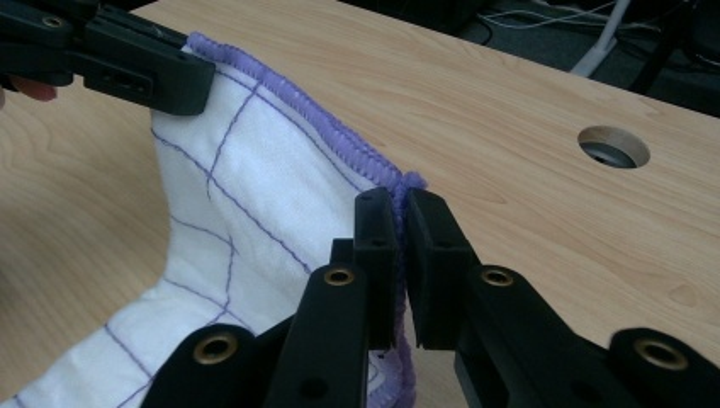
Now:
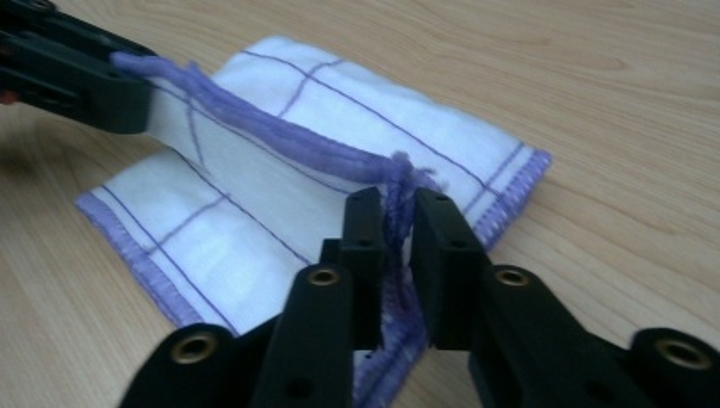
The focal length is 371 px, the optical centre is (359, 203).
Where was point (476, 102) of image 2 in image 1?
hidden
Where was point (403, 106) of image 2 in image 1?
hidden
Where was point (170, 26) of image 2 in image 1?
[65, 187]
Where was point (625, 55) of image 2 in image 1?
hidden
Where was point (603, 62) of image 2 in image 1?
hidden
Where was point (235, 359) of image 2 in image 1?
on the gripper
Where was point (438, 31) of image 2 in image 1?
hidden
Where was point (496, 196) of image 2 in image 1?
out of view
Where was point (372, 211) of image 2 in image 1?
on the gripper
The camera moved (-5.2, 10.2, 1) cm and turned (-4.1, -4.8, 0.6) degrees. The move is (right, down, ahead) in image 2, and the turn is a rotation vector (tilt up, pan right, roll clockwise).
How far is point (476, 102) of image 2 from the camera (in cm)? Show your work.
Same point in image 1: hidden, so can't triangulate
Depth ≈ 18.9 cm
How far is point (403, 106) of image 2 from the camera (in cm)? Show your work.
Same point in image 1: hidden, so can't triangulate
Depth ≈ 14.6 cm
